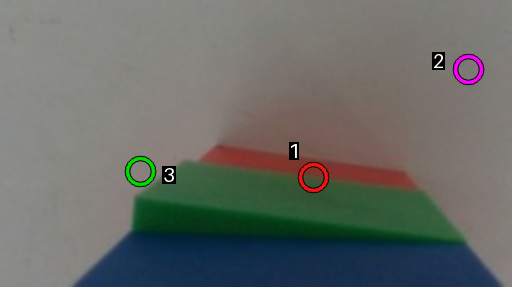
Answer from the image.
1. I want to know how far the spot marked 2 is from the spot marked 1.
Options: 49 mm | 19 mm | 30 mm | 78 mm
49 mm
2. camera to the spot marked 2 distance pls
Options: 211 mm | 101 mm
211 mm
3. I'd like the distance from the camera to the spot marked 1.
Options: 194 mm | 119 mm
194 mm
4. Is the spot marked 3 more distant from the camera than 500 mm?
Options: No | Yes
No
